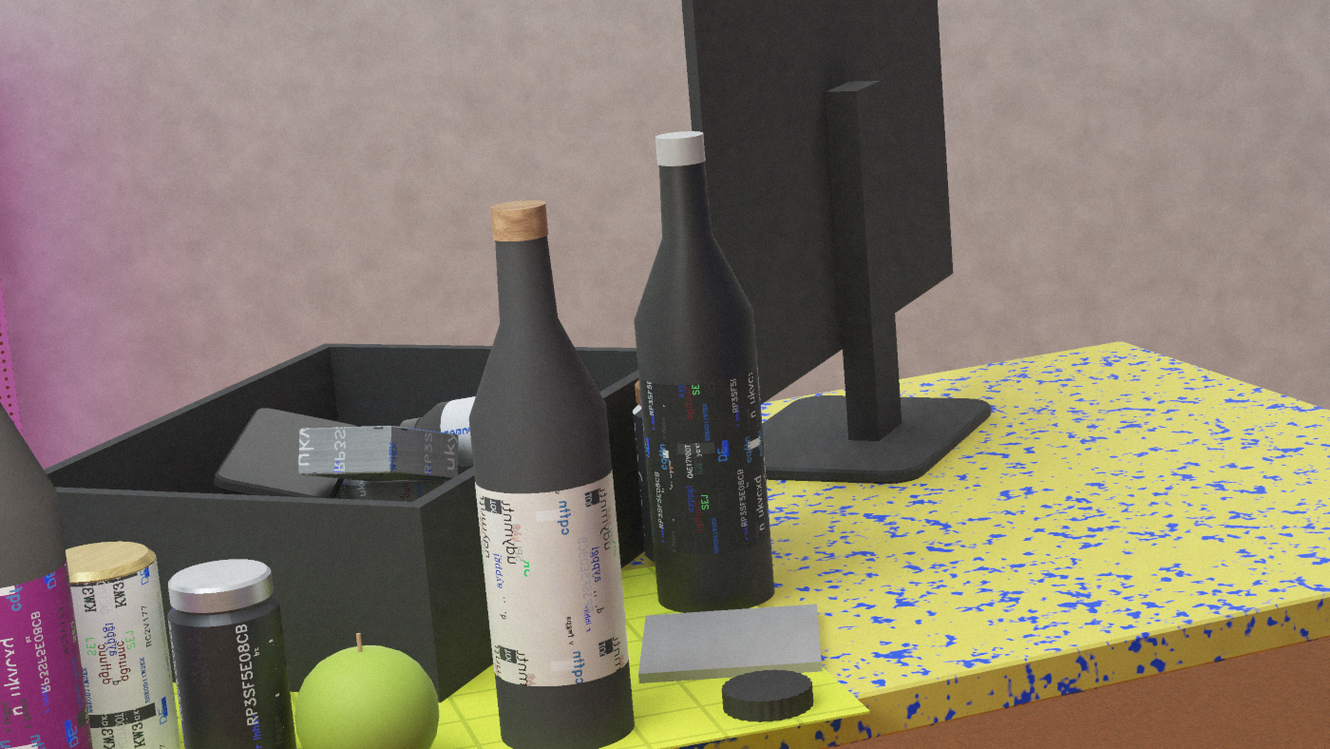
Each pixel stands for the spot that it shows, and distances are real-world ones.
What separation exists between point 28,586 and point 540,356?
293mm

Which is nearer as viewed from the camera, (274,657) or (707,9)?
(274,657)

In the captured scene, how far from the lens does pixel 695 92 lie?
1.748m

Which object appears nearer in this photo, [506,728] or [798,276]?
[506,728]

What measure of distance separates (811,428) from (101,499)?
653 mm

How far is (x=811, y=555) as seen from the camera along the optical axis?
177.2cm

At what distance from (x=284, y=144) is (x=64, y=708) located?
3.502m

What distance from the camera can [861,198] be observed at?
1969 millimetres

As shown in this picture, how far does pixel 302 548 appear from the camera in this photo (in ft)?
5.103

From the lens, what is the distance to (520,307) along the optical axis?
4.631 ft

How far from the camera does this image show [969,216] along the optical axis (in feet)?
15.321

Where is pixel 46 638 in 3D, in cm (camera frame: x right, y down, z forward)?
(-31.6, 13.5, 133.7)

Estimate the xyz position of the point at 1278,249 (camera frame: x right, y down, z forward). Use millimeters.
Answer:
(1082, -221, 4622)

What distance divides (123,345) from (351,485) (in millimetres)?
3252

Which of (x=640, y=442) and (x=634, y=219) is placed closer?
(x=640, y=442)

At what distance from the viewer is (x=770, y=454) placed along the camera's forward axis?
1.998m

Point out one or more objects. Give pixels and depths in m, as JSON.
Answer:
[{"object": "box", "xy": [378, 453], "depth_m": 1.664}, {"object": "tile", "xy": [730, 643], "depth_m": 1.585}]

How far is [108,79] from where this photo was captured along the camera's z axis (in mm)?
4789
